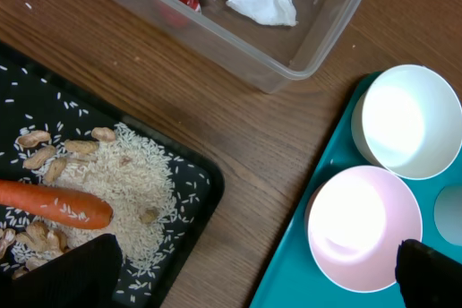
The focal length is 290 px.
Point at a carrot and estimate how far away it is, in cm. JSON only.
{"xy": [45, 201], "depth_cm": 25.1}
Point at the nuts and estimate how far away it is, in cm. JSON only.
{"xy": [81, 147], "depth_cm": 27.4}
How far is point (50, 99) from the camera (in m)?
0.275
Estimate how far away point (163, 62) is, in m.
0.302
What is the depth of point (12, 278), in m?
0.258
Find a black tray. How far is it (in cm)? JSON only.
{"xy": [9, 92], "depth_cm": 26.9}
